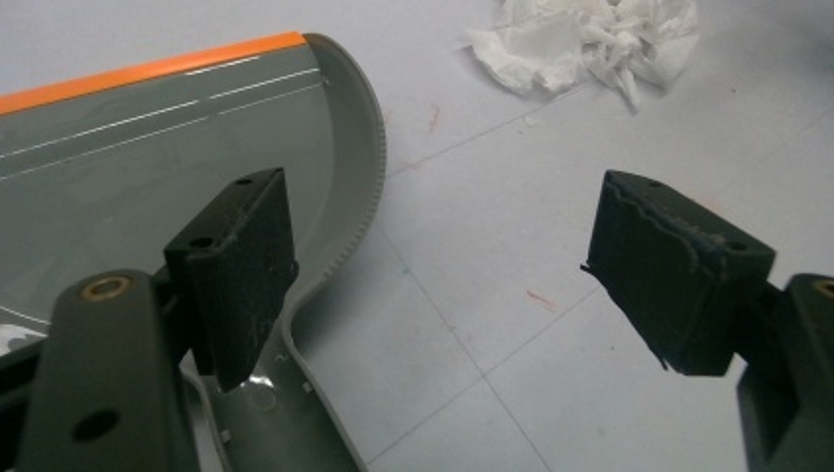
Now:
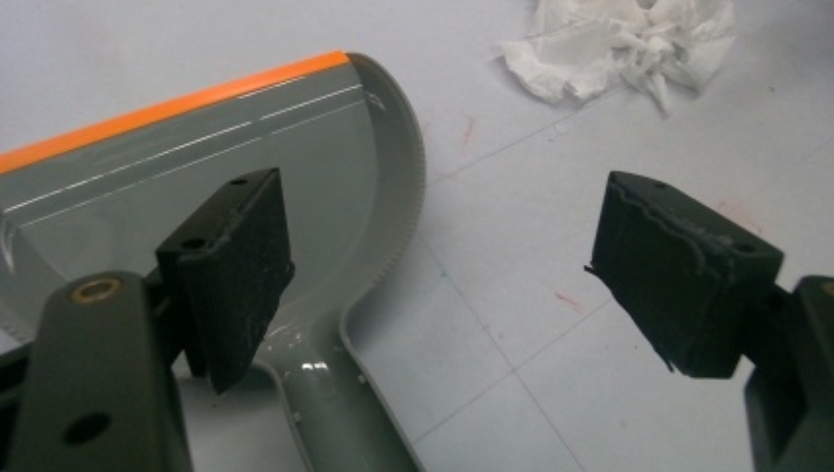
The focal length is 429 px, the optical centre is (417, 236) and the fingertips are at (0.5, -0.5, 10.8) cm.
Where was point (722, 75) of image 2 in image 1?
[687, 74]
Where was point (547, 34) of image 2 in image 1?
[516, 25]
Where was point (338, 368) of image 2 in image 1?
[281, 378]
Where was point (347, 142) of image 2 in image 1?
[302, 127]
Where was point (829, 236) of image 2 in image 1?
[795, 233]
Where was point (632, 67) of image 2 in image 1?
[601, 62]
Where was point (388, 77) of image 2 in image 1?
[350, 61]
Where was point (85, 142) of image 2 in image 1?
out of view
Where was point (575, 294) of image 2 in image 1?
[548, 292]
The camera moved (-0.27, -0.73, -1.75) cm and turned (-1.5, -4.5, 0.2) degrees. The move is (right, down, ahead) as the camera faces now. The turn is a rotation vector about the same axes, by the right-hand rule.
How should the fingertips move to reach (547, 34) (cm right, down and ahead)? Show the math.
Match in image 1: (516, 25)
Lens distortion: small
Without the rotation = (516, 25) rotated by (1.5, 4.5, -0.2) degrees = (553, 6)
Parallax in y = 6 - 34 = -28 px
Pixels from centre = 6 - 236 = -230 px
Depth = (focal length · move down - pixels from centre · move ahead) / parallax = (429 · (-0.73) - (-230) · (-1.75)) / (-28) = (-313.17 - 402.5) / (-28) = -715.67 / (-28) = 25.6 cm
Right of the camera = (x - centre x) · depth / focal length = (547 - 417) · 25.6 / 429 = 7.8 cm
Down from the camera = (y - centre y) · depth / focal length = (34 - 236) · 25.6 / 429 = -12.1 cm
Offset = (right, down, depth) - fingertips = (7.8, -12.1, 25.6) - (0.5, -0.5, 10.8) = (7.3, -11.6, 14.8) cm
Between the fingers? no
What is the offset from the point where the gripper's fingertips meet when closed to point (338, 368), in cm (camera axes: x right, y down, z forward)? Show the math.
Match in image 1: (281, 378)
Lens distortion: small, but there's too little parallax to triangulate reliably
Depth by eye ≈ 15.2 cm
Right of the camera = (x - centre x) · depth / focal length = (338 - 417) · 15.2 / 429 = -2.8 cm
Down from the camera = (y - centre y) · depth / focal length = (368 - 236) · 15.2 / 429 = 4.7 cm
Offset = (right, down, depth) - fingertips = (-2.8, 4.7, 15.2) - (0.5, -0.5, 10.8) = (-3.3, 5.2, 4.4) cm
Between the fingers? no
